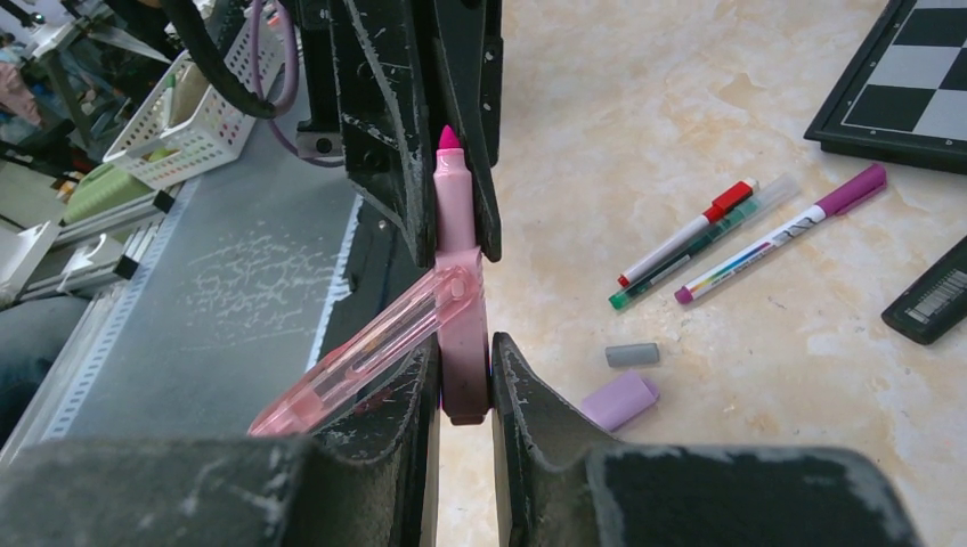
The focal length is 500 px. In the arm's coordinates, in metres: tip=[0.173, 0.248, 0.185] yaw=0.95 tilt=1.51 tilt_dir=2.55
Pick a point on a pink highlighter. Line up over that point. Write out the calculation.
Pink highlighter: at (441, 304)
Spot straight below the gripper: (470, 344)
Gap right in the image ~ 0.006 m (measured in the arm's xy plane; from this camera angle, the point appears left of the landing spot)
Gap up in the image ~ -0.003 m
Image right, in the arm's axes = (cos(yaw), sin(yaw)) = (cos(0.95), sin(0.95)) = (0.582, 0.813)
Image up, in the arm's axes = (-sin(yaw), cos(yaw)) = (-0.813, 0.582)
Move = gap right * image right + gap up * image up = 0.006 * (0.582, 0.813) + (-0.003) * (-0.813, 0.582) = (0.006, 0.003) m
New position = tip + move = (0.173, 0.248) + (0.006, 0.003) = (0.179, 0.251) m
Length of the move = sqrt(0.006**2 + 0.003**2) = 0.007 m
Lined up to begin with (within 0.02 m)? 0.007 < 0.02, so yes
